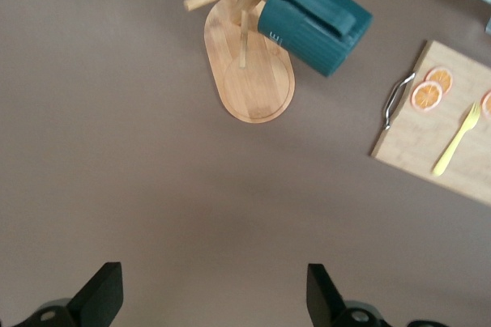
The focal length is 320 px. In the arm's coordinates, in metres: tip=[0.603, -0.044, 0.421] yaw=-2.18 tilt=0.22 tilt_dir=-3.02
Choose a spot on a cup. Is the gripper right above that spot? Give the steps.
Cup: at (317, 19)
Spot straight below the gripper: (194, 141)
Gap right in the image ≈ 0.126 m
Gap up in the image ≈ 0.164 m
Image right, in the arm's axes = (cos(yaw), sin(yaw)) = (cos(-2.18), sin(-2.18)) = (-0.572, -0.820)
Image up, in the arm's axes = (-sin(yaw), cos(yaw)) = (0.820, -0.572)
Move = gap right * image right + gap up * image up = 0.126 * (-0.572, -0.820) + 0.164 * (0.820, -0.572) = (0.062, -0.197) m
Target = tip + move = (0.603, -0.044) + (0.062, -0.197) = (0.665, -0.241) m
Length of the move = sqrt(0.062^2 + (-0.197)^2) = 0.207 m
Lined up (within 0.02 m)? 0.207 >= 0.02, so no
